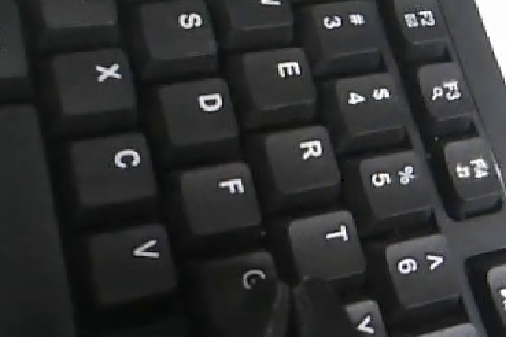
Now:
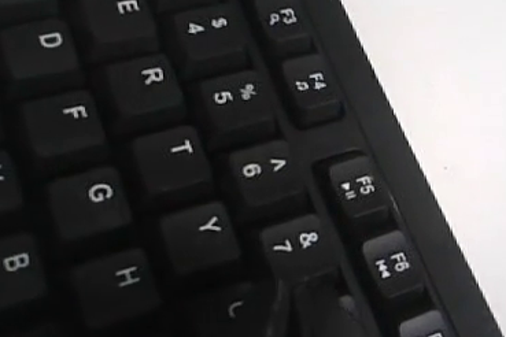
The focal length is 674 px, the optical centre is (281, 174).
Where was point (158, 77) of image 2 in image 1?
[315, 151]
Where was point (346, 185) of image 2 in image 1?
[504, 292]
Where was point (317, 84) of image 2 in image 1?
[478, 172]
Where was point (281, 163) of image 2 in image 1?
[437, 260]
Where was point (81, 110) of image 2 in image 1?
[236, 183]
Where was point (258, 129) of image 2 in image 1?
[413, 217]
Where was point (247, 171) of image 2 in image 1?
[402, 267]
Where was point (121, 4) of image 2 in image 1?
[281, 65]
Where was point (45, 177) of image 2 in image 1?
[195, 255]
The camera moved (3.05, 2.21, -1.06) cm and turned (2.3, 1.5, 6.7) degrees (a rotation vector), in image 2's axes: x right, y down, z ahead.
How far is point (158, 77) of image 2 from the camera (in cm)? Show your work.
Same point in image 1: (315, 151)
Lens distortion: small
Without the rotation = (315, 151) rotated by (-2.3, -1.5, -6.7) degrees = (296, 175)
Parallax in x = 296 - 158 = 138 px
Pixels from centre = 296 - 281 = 15 px
Depth = (focal length * move right - pixels from centre * move ahead) / parallax = (674 * 3.05 - 15 * (-1.06)) / 138 = (2055.7 - (-15.9)) / 138 = 2071.6 / 138 = 15.0 cm
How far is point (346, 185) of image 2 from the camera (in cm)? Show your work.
Same point in image 1: (504, 292)
Lens distortion: small
Without the rotation = (504, 292) rotated by (-2.3, -1.5, -6.7) degrees = (500, 293)
Parallax in x = 500 - 346 = 154 px
Pixels from centre = 500 - 281 = 219 px
Depth = (focal length * move right - pixels from centre * move ahead) / parallax = (674 * 3.05 - 219 * (-1.06)) / 154 = (2055.7 - (-232.14)) / 154 = 2287.84 / 154 = 14.9 cm
